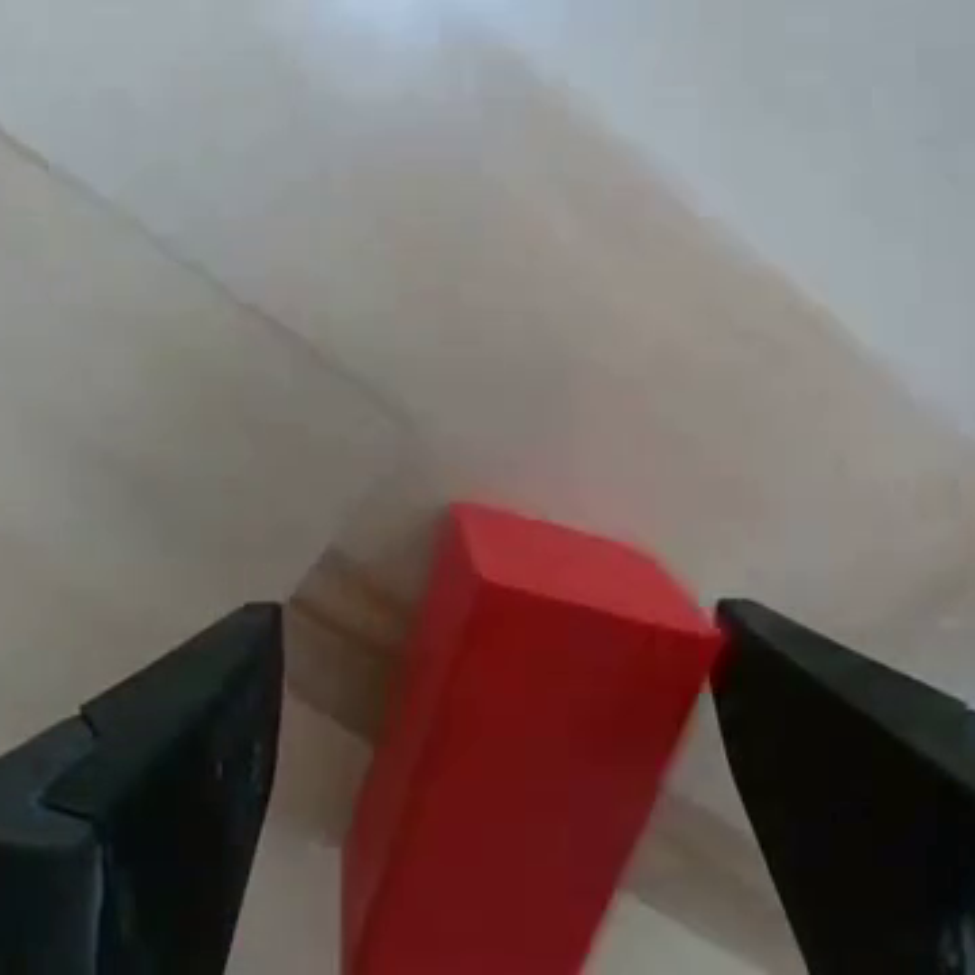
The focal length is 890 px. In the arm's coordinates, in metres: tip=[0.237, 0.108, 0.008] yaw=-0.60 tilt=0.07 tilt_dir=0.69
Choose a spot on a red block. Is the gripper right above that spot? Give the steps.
Red block: pixel (518, 719)
Where the gripper would land: (500, 645)
Gap right in the image ≈ 0.001 m
Gap up in the image ≈ -0.004 m
Image right, in the arm's axes = (cos(yaw), sin(yaw)) = (cos(-0.60), sin(-0.60)) = (0.825, -0.565)
Image up, in the arm's axes = (-sin(yaw), cos(yaw)) = (0.565, 0.825)
Move = gap right · image right + gap up · image up = 0.001 · (0.825, -0.565) + (-0.004) · (0.565, 0.825) = (-0.001, -0.004) m
New position = tip + move = (0.237, 0.108) + (-0.001, -0.004) = (0.236, 0.104) m
Length of the move = √((-0.001)² + (-0.004)²) = 0.004 m
Lined up (within 0.02 m)? 0.004 < 0.02, so yes
